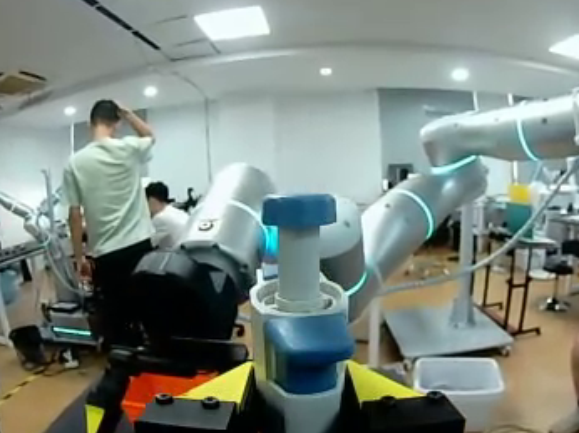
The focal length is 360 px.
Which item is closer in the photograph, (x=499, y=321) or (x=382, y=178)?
(x=499, y=321)

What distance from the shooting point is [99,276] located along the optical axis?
5.718 ft

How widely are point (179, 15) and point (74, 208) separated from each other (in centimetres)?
189.4

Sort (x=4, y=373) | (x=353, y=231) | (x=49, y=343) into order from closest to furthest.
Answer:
(x=353, y=231) < (x=4, y=373) < (x=49, y=343)

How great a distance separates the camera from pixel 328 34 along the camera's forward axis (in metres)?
3.290

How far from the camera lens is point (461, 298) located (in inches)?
89.08

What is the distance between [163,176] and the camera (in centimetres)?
544.5

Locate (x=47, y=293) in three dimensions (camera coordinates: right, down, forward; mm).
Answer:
(-3021, 923, 3612)

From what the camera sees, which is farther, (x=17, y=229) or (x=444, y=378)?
(x=17, y=229)

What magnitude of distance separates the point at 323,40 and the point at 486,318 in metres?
3.121

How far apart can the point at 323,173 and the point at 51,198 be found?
3780 mm

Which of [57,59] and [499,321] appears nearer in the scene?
[499,321]

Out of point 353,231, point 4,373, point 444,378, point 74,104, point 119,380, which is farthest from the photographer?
point 74,104

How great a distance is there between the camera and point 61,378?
1874 millimetres

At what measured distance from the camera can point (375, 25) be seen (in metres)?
3.047

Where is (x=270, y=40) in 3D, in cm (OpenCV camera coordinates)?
(-20.7, -185.8, 342.7)

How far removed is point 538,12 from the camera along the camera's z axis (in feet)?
7.215

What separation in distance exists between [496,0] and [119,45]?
11.313 ft

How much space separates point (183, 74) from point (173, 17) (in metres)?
1.330

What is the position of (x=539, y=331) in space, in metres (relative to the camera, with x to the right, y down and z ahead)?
(1.889, 0.853, 2.094)

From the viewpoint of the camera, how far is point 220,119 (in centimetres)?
517.6

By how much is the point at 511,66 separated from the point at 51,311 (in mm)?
5537

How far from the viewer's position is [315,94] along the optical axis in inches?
204.29
